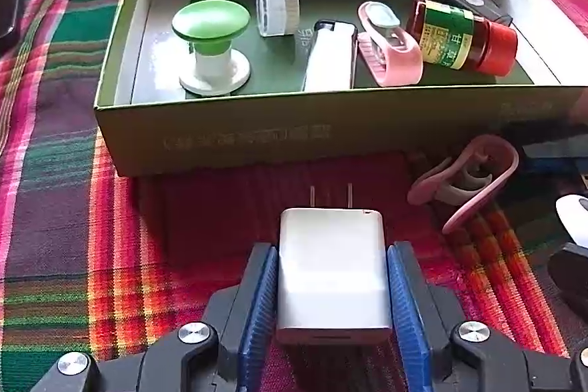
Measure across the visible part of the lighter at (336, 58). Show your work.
Real size ≈ 2.1 cm
Edge pixels: (309, 54), (354, 61)
Size in pixels = sqrt((354 - 309)^2 + (61 - 54)^2) = 46 px
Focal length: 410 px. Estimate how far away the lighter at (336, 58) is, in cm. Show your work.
Distance from the camera = focal length * real size / size in pixels = 410 * 2.1 / 46 = 18.7 cm
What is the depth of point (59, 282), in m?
0.12
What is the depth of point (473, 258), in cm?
14.3
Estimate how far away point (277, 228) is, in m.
0.14
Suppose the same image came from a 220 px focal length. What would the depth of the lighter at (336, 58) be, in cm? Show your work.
Distance from the camera = focal length * real size / size in pixels = 220 * 2.1 / 46 = 10.0 cm
